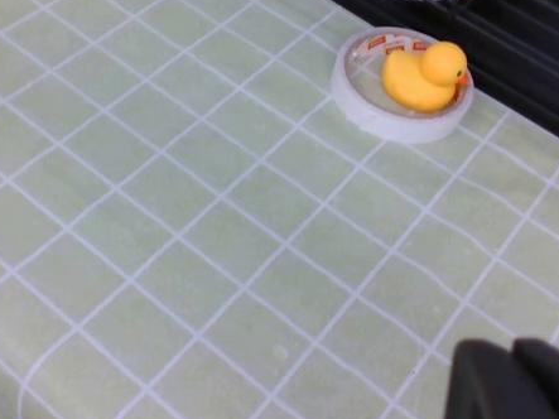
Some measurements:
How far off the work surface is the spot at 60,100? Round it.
approximately 0 cm
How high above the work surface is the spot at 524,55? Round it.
approximately 3 cm
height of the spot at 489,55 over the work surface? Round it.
approximately 2 cm
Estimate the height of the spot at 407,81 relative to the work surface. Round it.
approximately 2 cm
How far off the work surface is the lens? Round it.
approximately 37 cm
